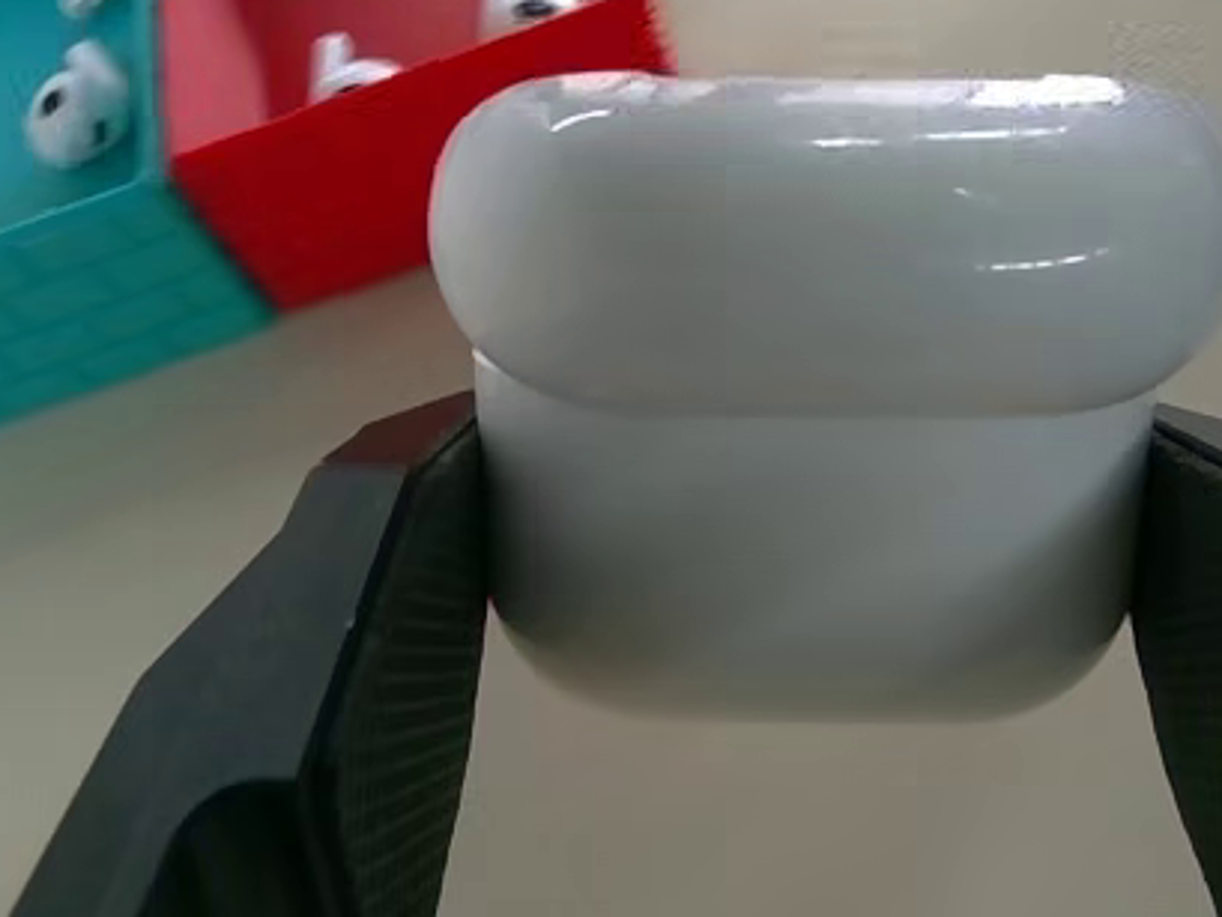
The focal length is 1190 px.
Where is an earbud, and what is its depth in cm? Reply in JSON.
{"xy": [79, 114], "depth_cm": 27.3}
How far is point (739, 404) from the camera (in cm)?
8.0
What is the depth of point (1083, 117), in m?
0.08
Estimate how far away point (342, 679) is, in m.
0.06
